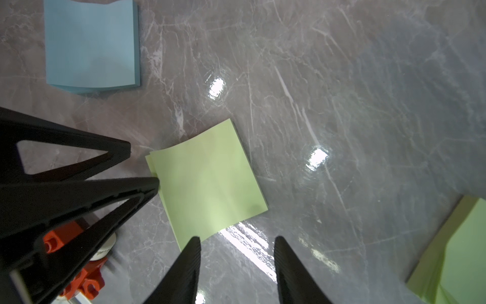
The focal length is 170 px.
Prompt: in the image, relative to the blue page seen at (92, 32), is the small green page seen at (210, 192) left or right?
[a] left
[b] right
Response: b

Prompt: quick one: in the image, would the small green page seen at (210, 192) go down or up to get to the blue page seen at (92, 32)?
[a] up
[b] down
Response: a

